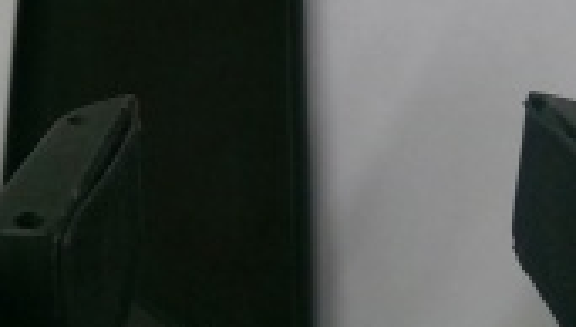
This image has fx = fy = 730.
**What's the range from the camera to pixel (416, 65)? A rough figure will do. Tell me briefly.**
The range from the camera to pixel (416, 65) is 169 millimeters.

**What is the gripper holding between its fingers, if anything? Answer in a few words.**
Nothing at all

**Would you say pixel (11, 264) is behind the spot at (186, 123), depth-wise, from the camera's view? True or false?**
false

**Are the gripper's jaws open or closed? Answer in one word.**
Open

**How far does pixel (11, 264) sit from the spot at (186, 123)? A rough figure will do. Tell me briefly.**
Straight-line distance, the spot at (186, 123) to pixel (11, 264): 113 millimeters.

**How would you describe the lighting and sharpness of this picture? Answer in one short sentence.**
The picture is dim and rather soft, with little detail in the dark areas.

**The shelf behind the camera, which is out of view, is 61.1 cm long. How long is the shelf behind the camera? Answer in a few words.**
61.1 cm

